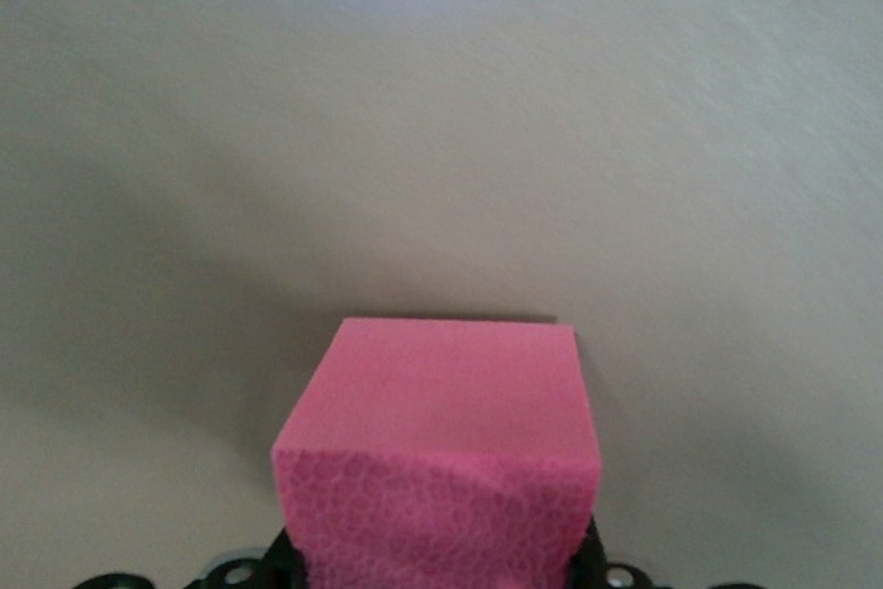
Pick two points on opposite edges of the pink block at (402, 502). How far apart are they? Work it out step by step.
Actual size ~ 5.8 cm
Edge pixels: (281, 502), (592, 502)
Size in pixels = 592 - 281 = 311 px
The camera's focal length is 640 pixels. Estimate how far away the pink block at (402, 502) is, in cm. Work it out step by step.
Depth = focal length * actual size / size in pixels = 640 * 5.8 / 311 = 11.9 cm
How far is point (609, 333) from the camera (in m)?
0.17
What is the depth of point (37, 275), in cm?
16.4
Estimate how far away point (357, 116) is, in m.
0.15
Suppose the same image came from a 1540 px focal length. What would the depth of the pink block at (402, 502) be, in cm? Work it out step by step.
Depth = focal length * actual size / size in pixels = 1540 * 5.8 / 311 = 28.7 cm
